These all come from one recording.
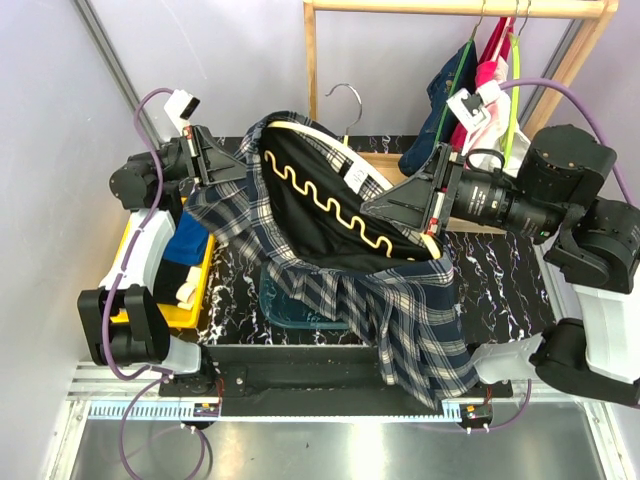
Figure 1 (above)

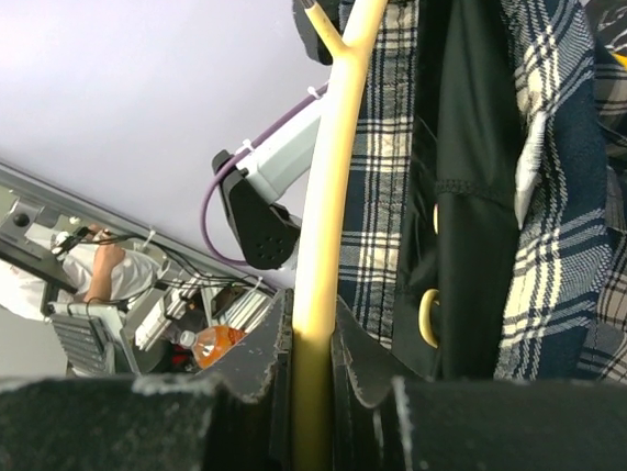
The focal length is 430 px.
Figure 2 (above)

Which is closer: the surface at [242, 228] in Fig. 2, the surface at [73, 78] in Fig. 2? the surface at [242, 228] in Fig. 2
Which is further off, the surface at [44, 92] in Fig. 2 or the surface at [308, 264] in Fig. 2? the surface at [44, 92] in Fig. 2
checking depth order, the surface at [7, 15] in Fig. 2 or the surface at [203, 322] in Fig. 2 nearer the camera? the surface at [7, 15] in Fig. 2
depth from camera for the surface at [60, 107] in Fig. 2 around 0.672 m
